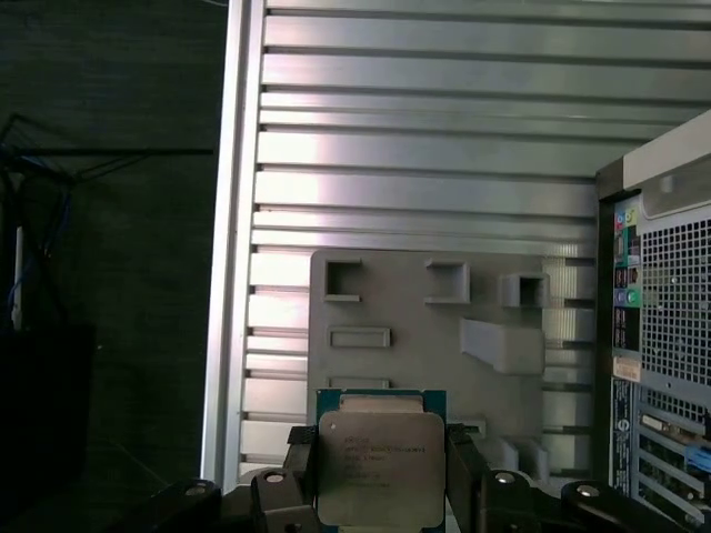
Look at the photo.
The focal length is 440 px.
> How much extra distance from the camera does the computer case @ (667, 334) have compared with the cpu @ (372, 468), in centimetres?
Approx. 17.8 cm.
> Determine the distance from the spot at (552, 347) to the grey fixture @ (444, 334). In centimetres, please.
Approx. 10.4 cm.
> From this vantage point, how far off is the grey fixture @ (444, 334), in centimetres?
Approx. 40.9 cm.
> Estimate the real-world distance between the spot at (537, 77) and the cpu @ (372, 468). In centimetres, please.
Approx. 41.7 cm.
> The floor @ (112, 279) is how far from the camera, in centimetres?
Approx. 127.5 cm.
